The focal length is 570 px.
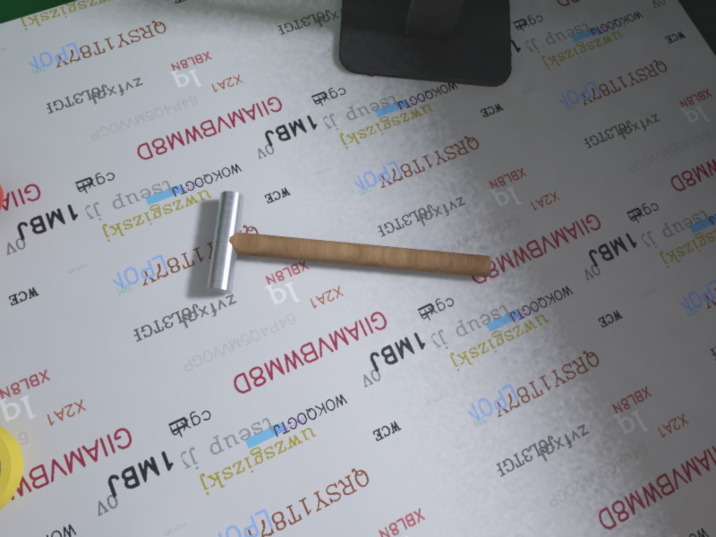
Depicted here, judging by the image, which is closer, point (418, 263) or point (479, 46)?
point (418, 263)

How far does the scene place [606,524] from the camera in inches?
23.44

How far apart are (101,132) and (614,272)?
0.621 meters

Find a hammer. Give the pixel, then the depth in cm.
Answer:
(320, 251), 61.6 cm

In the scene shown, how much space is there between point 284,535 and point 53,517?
0.734 ft

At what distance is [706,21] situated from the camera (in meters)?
0.755

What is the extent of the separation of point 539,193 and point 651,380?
24.9cm

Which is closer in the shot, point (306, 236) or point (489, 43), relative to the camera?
point (306, 236)

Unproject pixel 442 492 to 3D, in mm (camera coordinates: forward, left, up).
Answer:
(588, -88, -233)

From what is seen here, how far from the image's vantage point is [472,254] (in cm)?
63.7

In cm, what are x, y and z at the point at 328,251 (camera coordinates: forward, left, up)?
(61.7, 3.3, 1.8)

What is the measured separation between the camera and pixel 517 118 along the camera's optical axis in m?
0.710

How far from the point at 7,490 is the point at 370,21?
652mm

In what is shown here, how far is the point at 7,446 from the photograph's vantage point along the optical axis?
541 mm

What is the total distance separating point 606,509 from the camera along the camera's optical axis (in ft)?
1.965

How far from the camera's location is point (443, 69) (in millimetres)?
707

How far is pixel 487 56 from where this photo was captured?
0.718 metres
